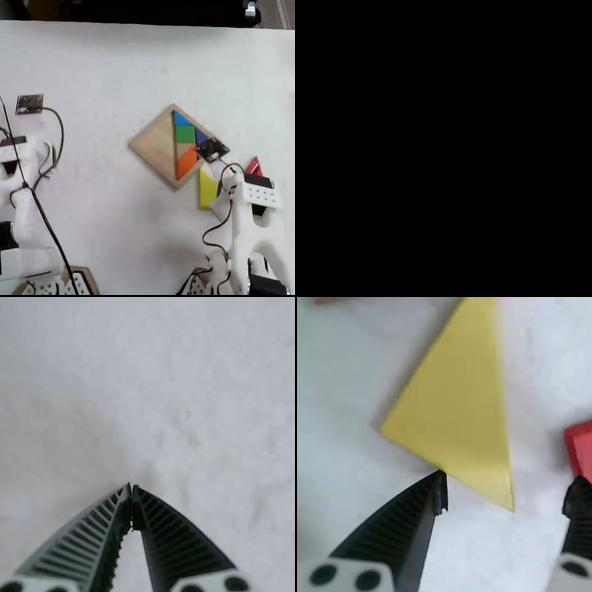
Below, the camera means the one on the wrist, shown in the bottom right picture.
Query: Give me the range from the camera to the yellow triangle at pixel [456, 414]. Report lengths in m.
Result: 0.107
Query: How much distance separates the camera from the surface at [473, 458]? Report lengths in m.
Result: 0.114
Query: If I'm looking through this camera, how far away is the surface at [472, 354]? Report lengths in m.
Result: 0.098
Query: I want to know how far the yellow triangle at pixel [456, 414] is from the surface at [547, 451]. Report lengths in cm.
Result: 4.2
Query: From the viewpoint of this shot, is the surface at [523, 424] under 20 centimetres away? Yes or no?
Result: yes
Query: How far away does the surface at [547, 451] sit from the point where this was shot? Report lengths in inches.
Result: 4.5
